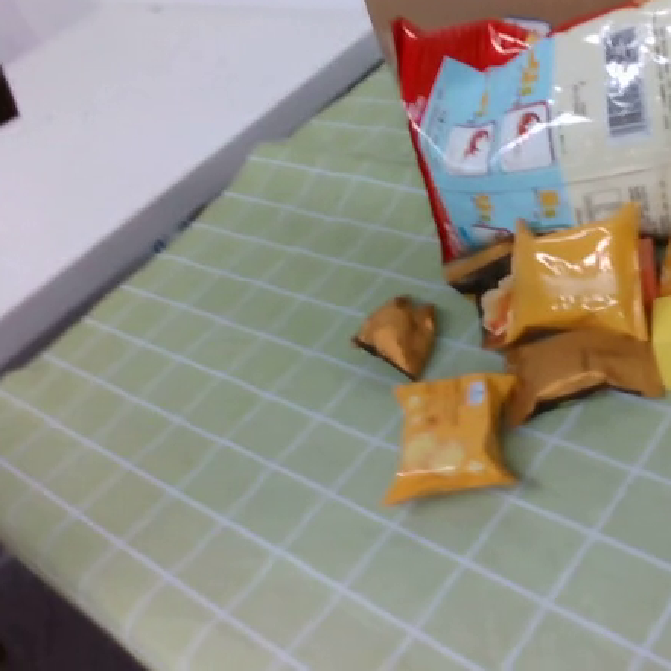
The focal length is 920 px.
In the camera's view, which way would the brown packet seen at (394, 332) need to slide to line up with the long tan packet seen at (560, 367): right or left? Format: JSON
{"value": "right"}

Filling the blank in 'the snack seen at (449, 443) is to the ___ of the long tan packet seen at (560, 367)', which word makes it false, left or right? Format: JSON
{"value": "right"}

A person stands in front of the camera, facing it. Which of their hands, right or left, is nearer to the snack seen at (449, 443)? Format: JSON
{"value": "left"}

